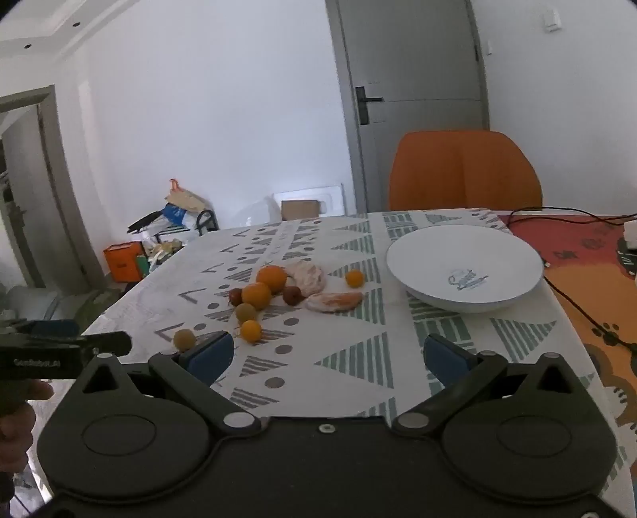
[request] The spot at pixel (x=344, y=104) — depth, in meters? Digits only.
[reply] 1.589
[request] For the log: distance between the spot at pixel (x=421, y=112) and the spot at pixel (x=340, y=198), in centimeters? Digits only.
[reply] 74.5
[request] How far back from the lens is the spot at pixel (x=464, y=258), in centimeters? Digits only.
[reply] 39.8
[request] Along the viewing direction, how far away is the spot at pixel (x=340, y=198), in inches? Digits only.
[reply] 72.9
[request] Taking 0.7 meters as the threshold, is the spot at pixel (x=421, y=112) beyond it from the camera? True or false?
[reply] True.
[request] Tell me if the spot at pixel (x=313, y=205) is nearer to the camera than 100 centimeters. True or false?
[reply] False.
